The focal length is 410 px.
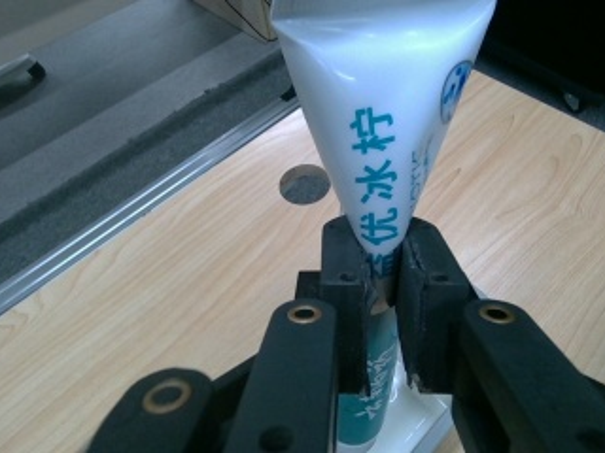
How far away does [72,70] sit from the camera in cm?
158.8

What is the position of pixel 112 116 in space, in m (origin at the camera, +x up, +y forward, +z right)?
(0.370, 1.419, -0.631)

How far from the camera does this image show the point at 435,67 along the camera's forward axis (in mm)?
67

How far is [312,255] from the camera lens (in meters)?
0.35

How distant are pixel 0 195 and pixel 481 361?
1527 mm

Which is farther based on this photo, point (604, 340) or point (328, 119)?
point (604, 340)

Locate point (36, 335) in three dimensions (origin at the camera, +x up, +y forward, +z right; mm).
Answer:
(-87, 342, -211)

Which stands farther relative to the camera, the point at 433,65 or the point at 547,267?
the point at 547,267

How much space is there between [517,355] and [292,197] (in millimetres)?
338

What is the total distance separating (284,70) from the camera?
145.7cm

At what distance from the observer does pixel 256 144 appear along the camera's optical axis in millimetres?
431

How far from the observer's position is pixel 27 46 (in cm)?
109.8

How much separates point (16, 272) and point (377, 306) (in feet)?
4.18

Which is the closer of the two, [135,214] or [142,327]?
[142,327]

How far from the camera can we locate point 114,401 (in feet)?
1.00

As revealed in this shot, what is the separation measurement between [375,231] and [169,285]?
29.6 cm

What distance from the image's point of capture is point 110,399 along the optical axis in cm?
30.7

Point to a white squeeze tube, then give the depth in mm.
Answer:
(386, 114), 71 mm
